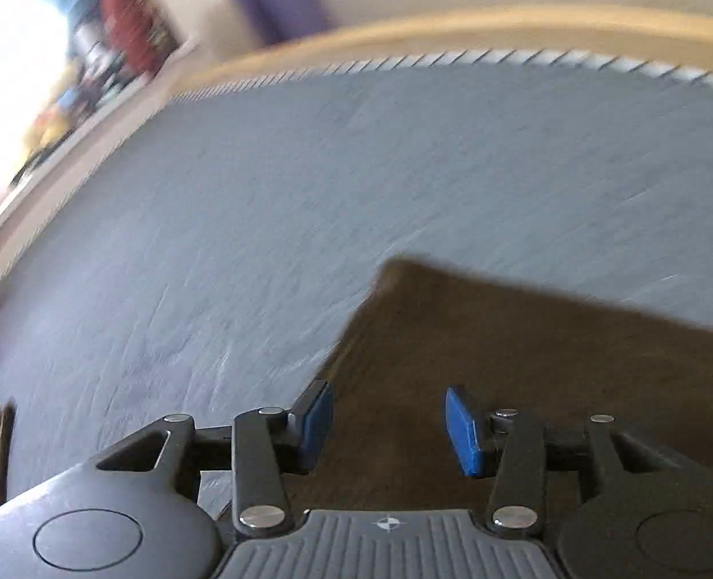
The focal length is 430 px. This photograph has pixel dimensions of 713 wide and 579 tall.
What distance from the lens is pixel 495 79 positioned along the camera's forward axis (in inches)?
17.83

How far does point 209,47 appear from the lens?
1256 millimetres

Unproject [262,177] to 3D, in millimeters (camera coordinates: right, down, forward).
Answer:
(-128, -150, 552)

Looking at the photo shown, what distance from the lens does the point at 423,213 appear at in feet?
1.17

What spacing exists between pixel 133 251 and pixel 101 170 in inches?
31.49

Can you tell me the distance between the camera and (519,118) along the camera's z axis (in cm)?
38.2

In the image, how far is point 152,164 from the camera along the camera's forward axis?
2.899ft

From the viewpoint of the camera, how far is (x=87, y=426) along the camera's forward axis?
39.1 centimetres

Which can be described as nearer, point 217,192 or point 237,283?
point 237,283

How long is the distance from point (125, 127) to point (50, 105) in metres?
0.35

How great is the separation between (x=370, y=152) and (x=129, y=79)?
123.8 cm

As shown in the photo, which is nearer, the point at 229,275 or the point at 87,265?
the point at 229,275

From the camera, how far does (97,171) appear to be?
1.17 m

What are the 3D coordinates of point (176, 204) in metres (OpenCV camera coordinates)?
(-0.290, -0.136, 0.638)

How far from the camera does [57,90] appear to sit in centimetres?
110.8

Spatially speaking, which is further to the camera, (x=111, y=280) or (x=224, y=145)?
(x=224, y=145)

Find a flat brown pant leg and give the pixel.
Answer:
(594,383)

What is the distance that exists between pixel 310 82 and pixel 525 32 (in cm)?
44.1
